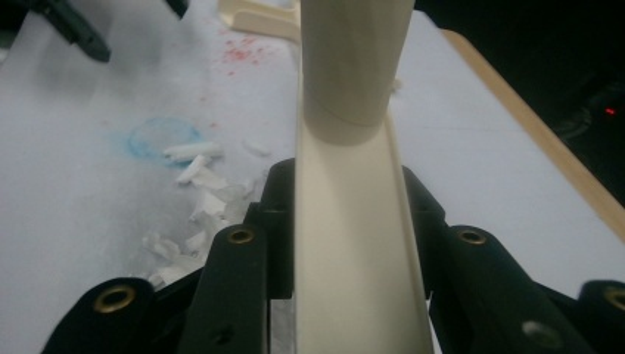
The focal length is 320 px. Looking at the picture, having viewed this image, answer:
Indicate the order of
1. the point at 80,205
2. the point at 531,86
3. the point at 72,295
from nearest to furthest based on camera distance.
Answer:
the point at 72,295 < the point at 80,205 < the point at 531,86

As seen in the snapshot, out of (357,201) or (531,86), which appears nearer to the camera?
(357,201)

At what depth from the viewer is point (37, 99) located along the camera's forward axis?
0.210 metres

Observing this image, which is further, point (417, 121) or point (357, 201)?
point (417, 121)

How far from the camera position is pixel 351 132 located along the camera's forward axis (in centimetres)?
9.5

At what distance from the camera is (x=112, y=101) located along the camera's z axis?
227 millimetres

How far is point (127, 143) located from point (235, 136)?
71 mm

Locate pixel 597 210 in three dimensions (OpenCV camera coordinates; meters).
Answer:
(0.290, 0.034, 0.322)

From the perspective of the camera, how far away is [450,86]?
0.395 metres

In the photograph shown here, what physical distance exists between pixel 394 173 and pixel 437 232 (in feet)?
0.064

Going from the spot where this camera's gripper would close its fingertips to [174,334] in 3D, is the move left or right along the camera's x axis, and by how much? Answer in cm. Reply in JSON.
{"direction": "left", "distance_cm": 3.6}

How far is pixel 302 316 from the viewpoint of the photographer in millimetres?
66

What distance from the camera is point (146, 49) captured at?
0.893ft

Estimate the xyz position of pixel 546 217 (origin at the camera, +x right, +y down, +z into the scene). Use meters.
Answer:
(0.214, 0.037, 0.290)

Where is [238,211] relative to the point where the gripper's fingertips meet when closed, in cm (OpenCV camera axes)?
(-5.5, 1.5, 8.8)

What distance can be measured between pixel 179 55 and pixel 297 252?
0.868ft

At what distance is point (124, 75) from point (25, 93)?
6.1cm

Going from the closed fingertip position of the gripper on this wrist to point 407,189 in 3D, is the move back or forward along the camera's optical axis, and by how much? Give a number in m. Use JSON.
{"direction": "back", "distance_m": 0.022}

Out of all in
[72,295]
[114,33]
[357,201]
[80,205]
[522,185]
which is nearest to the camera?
[357,201]

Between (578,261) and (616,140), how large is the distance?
1665mm

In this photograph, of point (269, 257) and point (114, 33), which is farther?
point (114, 33)

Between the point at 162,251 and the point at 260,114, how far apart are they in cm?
13.4

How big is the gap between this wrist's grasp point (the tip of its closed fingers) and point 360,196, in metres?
0.029

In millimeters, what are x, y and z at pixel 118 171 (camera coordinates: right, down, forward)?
(-118, -3, 195)

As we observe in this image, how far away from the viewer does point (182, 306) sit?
0.067 metres

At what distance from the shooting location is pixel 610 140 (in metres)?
1.460

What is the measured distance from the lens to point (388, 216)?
0.080m
